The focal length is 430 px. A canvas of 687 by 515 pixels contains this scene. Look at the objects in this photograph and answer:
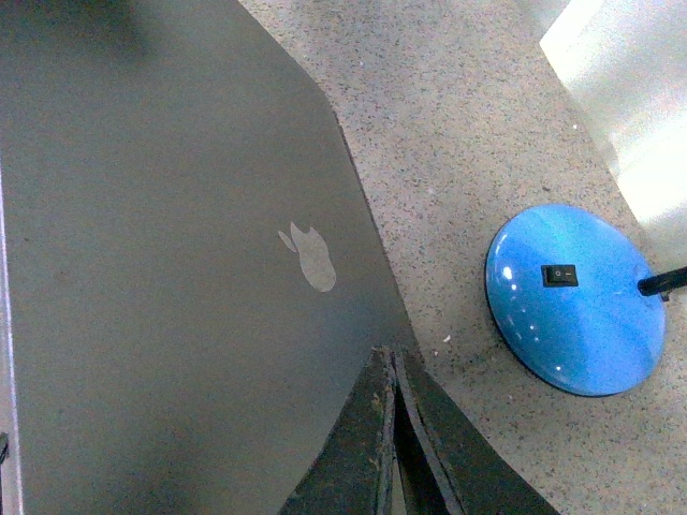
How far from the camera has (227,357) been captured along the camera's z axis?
12.0cm

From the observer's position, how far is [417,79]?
35.6 centimetres

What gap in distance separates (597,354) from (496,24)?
0.322m

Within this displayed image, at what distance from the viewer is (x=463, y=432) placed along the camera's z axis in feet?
0.233

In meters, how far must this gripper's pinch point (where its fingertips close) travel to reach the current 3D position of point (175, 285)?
0.056

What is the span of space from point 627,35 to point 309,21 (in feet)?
0.873

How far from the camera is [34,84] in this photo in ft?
0.321

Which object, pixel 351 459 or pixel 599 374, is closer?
pixel 351 459

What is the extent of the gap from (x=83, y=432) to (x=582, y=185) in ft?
1.262

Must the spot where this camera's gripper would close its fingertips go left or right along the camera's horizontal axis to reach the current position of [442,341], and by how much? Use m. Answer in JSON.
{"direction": "right", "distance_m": 0.055}

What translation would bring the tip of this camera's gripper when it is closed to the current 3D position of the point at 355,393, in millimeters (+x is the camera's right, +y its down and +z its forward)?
(-6, 2, -20)

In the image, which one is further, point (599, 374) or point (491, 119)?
point (491, 119)

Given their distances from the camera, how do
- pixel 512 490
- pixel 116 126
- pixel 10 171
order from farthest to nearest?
pixel 116 126, pixel 10 171, pixel 512 490

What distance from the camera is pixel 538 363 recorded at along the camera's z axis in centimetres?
27.1

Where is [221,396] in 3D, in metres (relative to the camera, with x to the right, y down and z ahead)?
(-0.032, 0.035, 0.112)

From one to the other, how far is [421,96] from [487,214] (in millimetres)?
114

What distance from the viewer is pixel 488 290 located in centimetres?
28.9

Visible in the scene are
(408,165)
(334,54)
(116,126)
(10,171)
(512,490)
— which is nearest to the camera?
(512,490)

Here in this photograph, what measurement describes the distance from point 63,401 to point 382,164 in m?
0.268

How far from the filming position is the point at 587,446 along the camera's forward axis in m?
0.269

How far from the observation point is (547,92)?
0.390 metres

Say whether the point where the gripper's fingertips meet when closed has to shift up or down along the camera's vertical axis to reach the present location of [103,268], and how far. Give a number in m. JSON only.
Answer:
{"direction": "up", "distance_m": 0.021}

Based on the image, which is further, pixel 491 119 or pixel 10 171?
pixel 491 119

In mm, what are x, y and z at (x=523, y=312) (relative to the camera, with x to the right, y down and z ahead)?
(116, 32, 275)

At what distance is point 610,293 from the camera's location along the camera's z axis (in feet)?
0.934

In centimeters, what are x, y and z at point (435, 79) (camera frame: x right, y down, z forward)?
(7.7, -15.5, 36.1)
